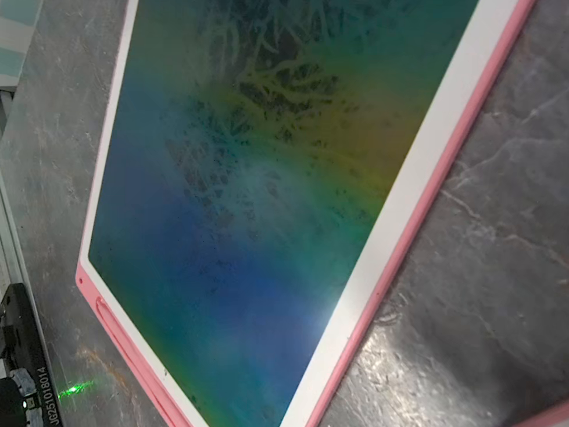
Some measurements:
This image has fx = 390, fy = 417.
measured depth of the spot at pixel 188,153: 188 millimetres
viewer distance to the spot at pixel 215,48: 177 millimetres
the spot at pixel 510,413 compared to the spot at pixel 207,401, nearer: the spot at pixel 510,413
the spot at pixel 200,93 depth (from camera): 183 millimetres
the spot at pixel 330,167 camera distance: 137 millimetres
